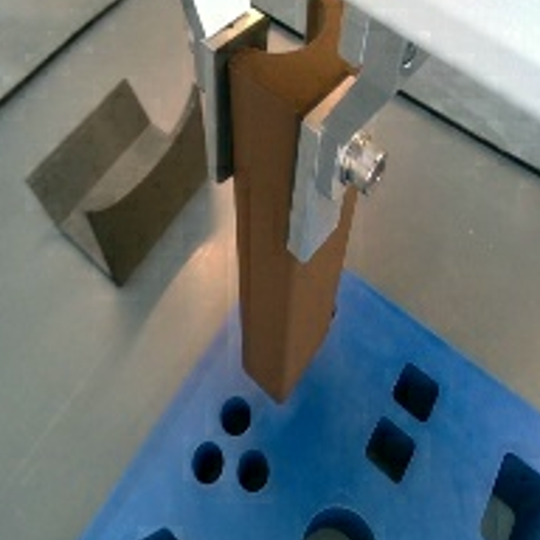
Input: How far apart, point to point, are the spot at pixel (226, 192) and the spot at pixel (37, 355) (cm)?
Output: About 18.8 cm
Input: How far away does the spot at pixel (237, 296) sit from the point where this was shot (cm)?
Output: About 35.4 cm
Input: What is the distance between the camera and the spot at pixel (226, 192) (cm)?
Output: About 40.1 cm
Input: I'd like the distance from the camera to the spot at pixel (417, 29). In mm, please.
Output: About 75 mm
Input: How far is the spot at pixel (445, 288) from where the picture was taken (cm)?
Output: About 35.7 cm
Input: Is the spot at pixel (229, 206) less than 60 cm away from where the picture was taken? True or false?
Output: True
